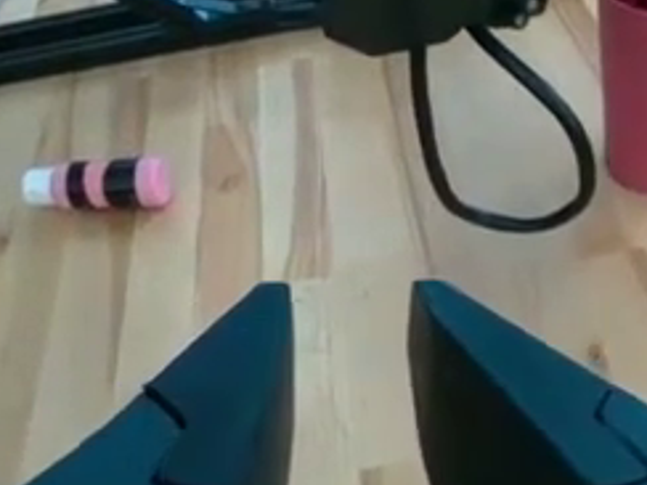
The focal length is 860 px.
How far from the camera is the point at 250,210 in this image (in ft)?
1.87

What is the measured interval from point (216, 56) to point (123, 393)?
333mm

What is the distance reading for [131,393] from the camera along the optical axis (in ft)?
1.58

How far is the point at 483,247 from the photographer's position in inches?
20.32

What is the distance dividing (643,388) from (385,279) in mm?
150

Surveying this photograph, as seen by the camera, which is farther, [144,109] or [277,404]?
[144,109]

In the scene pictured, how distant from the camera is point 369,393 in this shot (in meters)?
0.46

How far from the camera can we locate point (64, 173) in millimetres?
580

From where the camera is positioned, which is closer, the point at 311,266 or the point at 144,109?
the point at 311,266

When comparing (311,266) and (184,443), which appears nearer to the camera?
(184,443)

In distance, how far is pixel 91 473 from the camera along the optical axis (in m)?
0.06

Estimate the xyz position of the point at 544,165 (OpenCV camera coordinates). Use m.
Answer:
(0.141, -0.050, 0.555)

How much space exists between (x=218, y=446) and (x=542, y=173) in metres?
0.51

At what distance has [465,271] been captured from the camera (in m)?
0.51

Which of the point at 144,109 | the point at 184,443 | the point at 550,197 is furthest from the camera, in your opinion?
the point at 144,109

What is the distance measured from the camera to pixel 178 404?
0.241ft

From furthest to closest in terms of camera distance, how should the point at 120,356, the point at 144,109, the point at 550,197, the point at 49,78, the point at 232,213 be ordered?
the point at 49,78 > the point at 144,109 > the point at 232,213 > the point at 550,197 > the point at 120,356

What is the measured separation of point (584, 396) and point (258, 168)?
1.747 ft

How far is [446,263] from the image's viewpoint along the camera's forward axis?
0.51 meters

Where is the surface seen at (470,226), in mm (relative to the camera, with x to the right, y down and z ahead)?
(89, -11, 530)

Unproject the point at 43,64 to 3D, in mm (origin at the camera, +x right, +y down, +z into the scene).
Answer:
(-242, -154, 729)

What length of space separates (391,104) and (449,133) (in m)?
0.06

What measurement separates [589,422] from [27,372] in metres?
0.48
